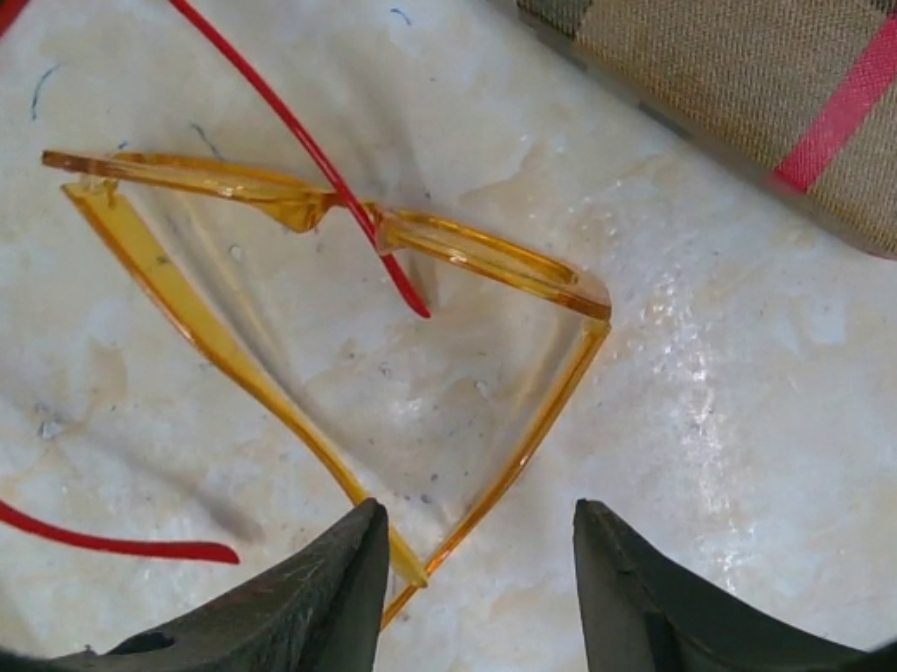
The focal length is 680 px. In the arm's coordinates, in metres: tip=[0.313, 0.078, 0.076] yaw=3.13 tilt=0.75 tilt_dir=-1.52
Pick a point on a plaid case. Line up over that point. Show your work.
Plaid case: pixel (894, 116)
Going straight down, the gripper lands at: (497, 460)
Error right in the picture ≈ 0.094 m
Error up in the picture ≈ 0.090 m
Picture right, in the arm's axes = (cos(yaw), sin(yaw)) = (cos(3.13), sin(3.13)) = (-1.000, 0.012)
Picture up, in the arm's axes = (-sin(yaw), cos(yaw)) = (-0.012, -1.000)
Move = error right × picture right + error up × picture up = 0.094 × (-1.000, 0.012) + 0.090 × (-0.012, -1.000) = (-0.095, -0.089) m
New position = tip + move = (0.313, 0.078) + (-0.095, -0.089) = (0.218, -0.011) m
Length of the move = √((-0.095)² + (-0.089)²) = 0.130 m
Lined up to begin with (within 0.02 m)? 0.130 ≥ 0.02, so no
